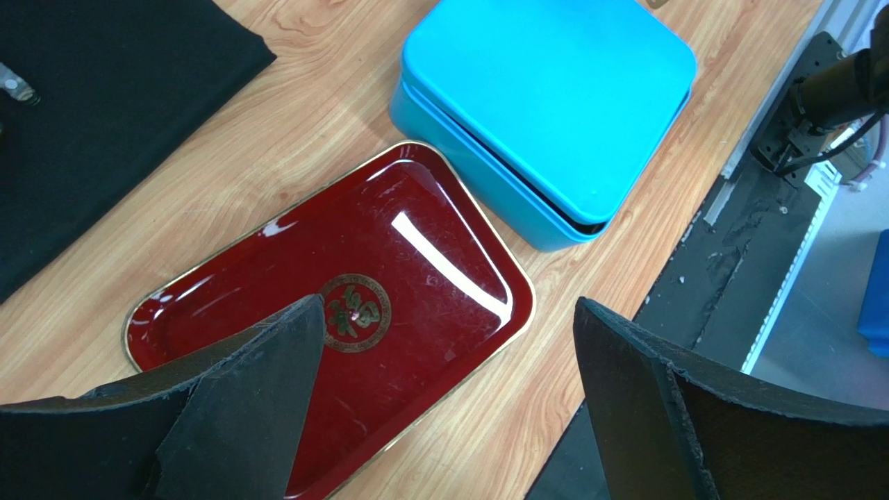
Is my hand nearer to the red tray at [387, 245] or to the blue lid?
red tray

